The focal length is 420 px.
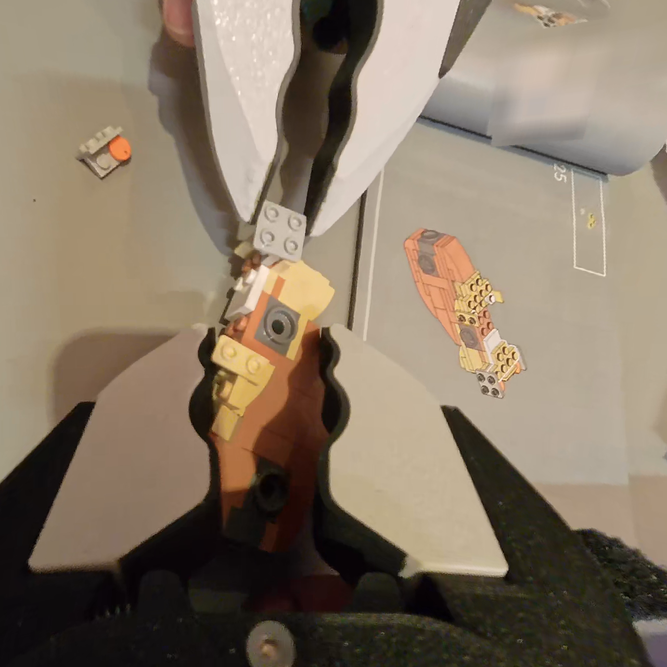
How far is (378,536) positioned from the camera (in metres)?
0.066

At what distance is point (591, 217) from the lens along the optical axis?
230mm

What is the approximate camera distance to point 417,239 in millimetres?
189

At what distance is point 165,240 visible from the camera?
0.151 m

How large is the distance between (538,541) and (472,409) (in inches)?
4.18

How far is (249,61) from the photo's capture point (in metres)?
0.108

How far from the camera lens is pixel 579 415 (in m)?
0.192

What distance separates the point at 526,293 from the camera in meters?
0.202

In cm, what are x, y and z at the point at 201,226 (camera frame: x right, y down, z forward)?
(-5.2, -4.1, 15.8)

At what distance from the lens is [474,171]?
0.693 feet

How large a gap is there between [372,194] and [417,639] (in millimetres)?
167

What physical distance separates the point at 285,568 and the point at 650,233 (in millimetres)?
242

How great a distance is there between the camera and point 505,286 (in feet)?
0.652

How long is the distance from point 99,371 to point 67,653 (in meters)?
0.103

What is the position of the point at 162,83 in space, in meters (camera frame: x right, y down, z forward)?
(-0.072, -0.103, 0.171)

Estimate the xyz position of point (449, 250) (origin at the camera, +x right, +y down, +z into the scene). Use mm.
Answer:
(47, -35, 193)
